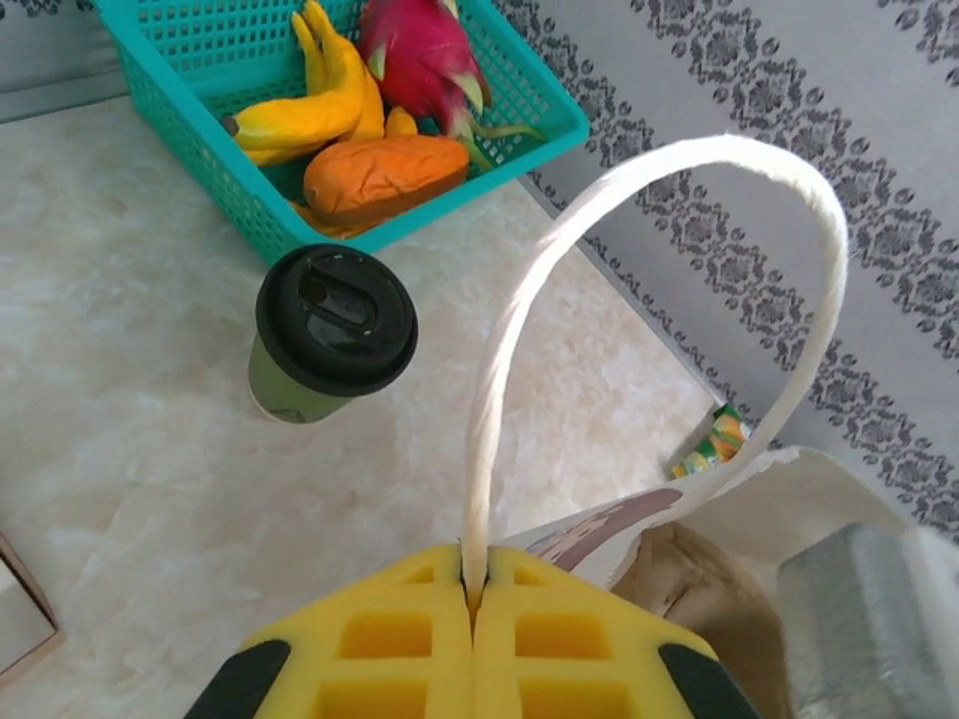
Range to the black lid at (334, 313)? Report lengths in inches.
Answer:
12.0 inches.
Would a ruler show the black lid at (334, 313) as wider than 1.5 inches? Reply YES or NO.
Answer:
YES.
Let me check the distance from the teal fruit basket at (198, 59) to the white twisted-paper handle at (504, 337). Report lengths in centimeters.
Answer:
50.5 centimeters.
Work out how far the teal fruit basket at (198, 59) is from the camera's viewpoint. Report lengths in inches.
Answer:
18.3 inches.
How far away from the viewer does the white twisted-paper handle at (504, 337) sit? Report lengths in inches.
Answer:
3.0 inches.
